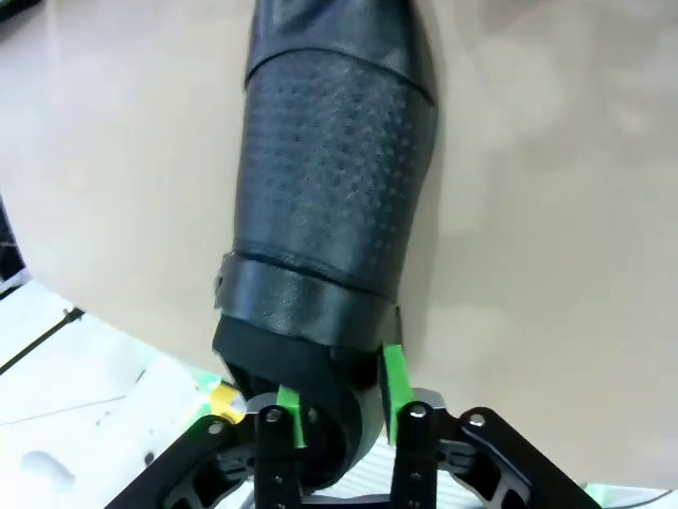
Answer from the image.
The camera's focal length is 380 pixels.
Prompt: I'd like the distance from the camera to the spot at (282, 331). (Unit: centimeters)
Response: 12.3

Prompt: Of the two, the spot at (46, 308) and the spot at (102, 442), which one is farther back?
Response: spot at (46, 308)

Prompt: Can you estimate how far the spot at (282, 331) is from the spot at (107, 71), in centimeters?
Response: 24.6

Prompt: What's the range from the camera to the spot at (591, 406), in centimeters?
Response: 19.2

